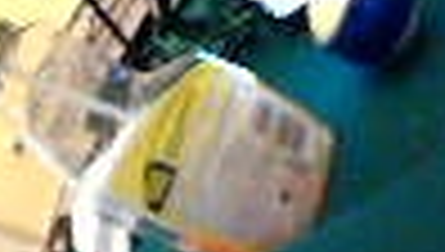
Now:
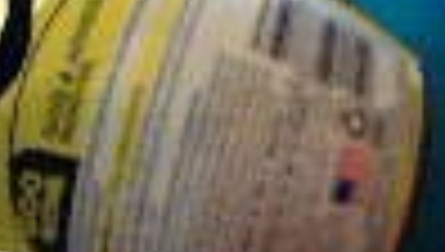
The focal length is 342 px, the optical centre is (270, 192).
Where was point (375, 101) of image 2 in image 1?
[304, 154]
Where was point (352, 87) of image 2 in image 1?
[294, 148]
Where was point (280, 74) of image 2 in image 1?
[262, 140]
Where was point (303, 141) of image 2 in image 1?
[268, 173]
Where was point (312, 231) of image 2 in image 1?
[269, 215]
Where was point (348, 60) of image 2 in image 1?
[293, 135]
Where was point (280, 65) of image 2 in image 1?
[262, 136]
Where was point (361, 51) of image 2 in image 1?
[300, 131]
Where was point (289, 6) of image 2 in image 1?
[268, 108]
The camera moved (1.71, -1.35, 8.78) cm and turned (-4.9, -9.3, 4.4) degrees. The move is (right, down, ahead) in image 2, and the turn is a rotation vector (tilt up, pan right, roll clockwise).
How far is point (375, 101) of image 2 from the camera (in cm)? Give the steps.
Match in image 1: (304, 154)
Lens distortion: too large to triangulate
Estimated depth ≈ 8.2 cm
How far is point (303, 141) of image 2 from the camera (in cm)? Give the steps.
Match in image 1: (268, 173)
Lens distortion: small
With the camera's turn undone = (268, 173) rotated by (4.9, 9.3, -4.4) degrees = (322, 141)
Disparity in x = 322 - 303 = 19 px
Pixels from centre = 322 - 270 = 52 px
Depth = (focal length × move right - pixels from centre × move ahead) / disparity = (342 × 1.71 - 52 × 8.78) / 19 = (584.82 - 456.56) / 19 = 128.26 / 19 = 6.8 cm
